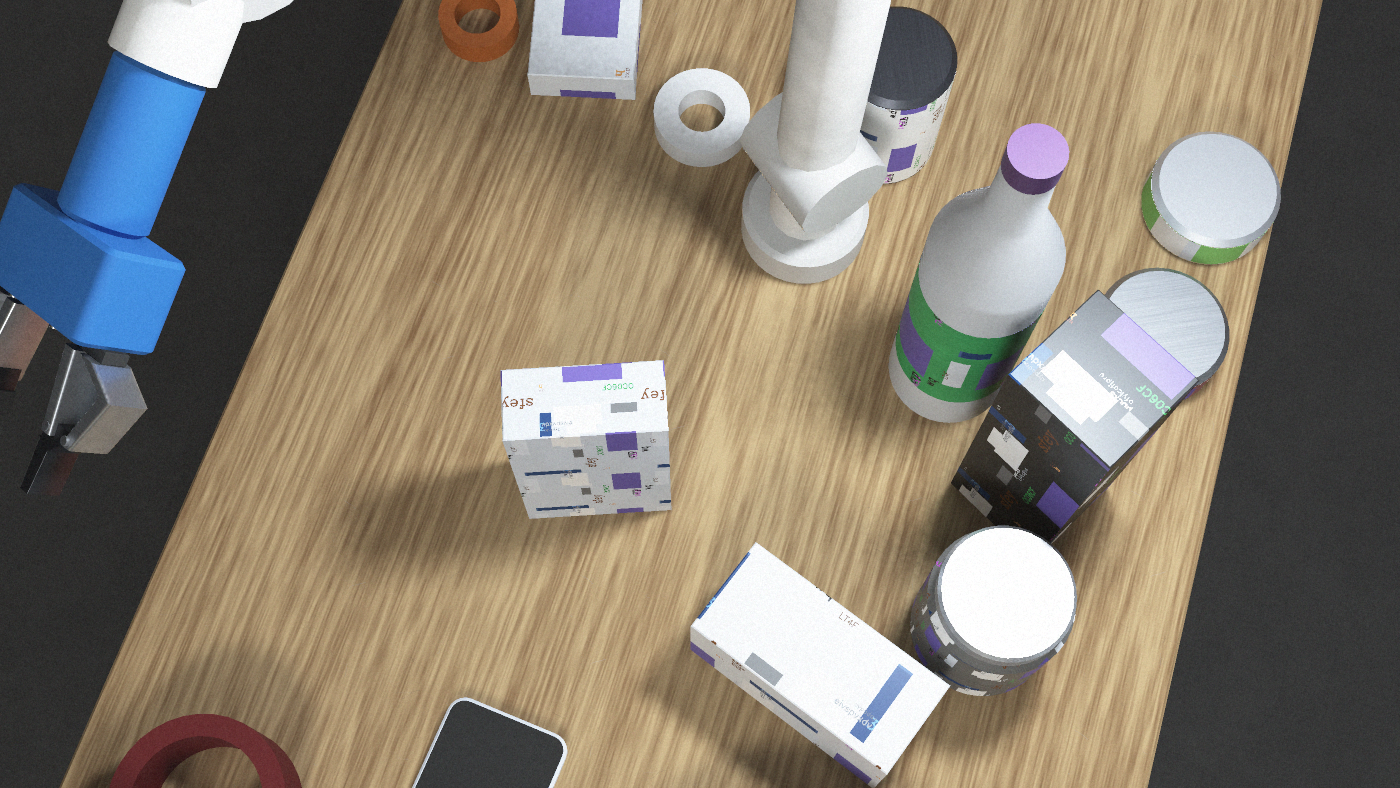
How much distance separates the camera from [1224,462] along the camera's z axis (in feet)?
5.87

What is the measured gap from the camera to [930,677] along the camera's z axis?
0.94m

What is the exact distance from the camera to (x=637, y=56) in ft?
3.77

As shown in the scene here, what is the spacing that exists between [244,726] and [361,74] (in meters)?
1.14

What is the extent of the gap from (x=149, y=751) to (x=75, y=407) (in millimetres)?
297

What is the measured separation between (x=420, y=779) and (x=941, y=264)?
0.43 meters

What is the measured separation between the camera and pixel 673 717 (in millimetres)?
1009

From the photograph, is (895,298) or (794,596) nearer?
(794,596)

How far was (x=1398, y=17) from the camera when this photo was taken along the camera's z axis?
6.472ft

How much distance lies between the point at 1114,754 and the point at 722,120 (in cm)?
48.9

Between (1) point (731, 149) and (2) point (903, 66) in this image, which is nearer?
(2) point (903, 66)

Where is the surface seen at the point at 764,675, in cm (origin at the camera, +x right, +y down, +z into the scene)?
(3.7, 16.0, 94.4)

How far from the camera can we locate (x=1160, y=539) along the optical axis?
1048 millimetres

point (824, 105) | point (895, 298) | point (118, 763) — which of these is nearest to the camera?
point (824, 105)

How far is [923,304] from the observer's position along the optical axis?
945mm

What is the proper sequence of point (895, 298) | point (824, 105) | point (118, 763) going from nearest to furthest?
point (824, 105)
point (118, 763)
point (895, 298)

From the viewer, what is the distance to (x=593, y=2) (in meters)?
1.14

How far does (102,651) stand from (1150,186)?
1172 millimetres

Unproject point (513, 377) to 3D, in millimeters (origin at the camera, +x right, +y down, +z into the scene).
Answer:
(-102, -9, 908)

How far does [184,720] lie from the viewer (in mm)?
959

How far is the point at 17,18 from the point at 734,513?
133.3cm

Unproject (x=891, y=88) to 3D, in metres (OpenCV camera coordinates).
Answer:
(0.118, -0.189, 1.029)
